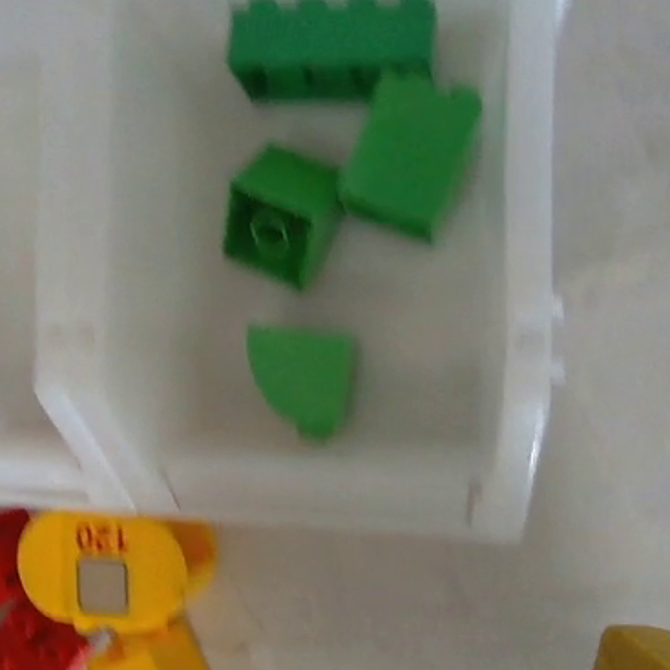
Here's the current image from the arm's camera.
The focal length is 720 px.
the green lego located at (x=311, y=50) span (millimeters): 62
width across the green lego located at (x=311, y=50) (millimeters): 31
